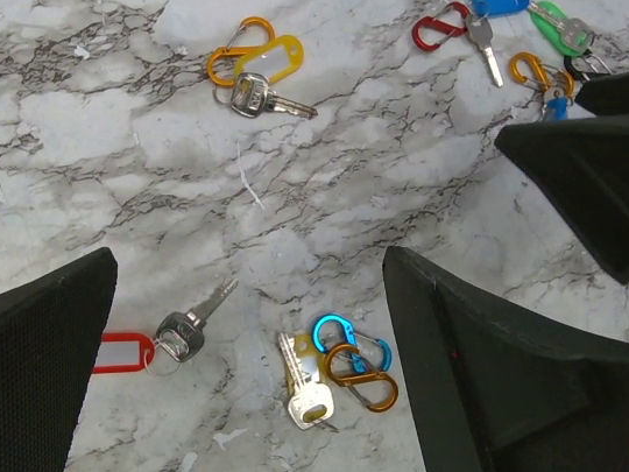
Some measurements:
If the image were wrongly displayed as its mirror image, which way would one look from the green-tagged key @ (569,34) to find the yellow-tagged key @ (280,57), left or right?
Right

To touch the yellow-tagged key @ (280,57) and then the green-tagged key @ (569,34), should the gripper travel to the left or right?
Right

